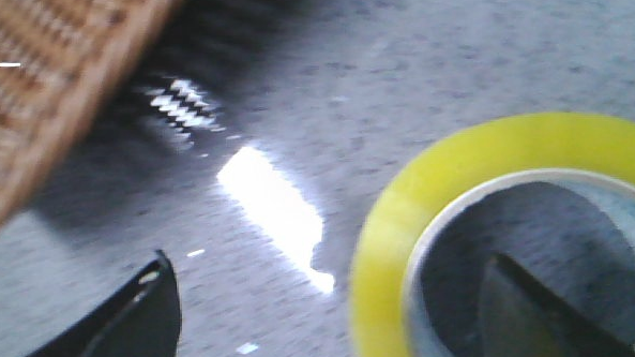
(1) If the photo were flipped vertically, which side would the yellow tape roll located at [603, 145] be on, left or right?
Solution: right
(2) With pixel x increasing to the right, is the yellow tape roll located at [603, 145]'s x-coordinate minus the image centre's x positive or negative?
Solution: positive
